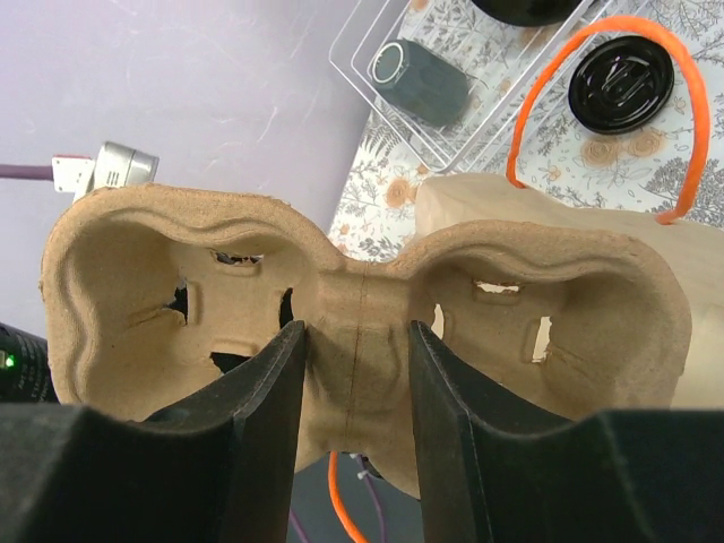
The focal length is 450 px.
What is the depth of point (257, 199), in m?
0.134
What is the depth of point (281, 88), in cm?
65.3
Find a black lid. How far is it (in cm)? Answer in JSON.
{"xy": [622, 84], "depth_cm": 44.0}
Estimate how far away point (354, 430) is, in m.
0.153
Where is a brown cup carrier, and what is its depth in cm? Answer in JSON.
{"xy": [129, 356], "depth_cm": 16.5}
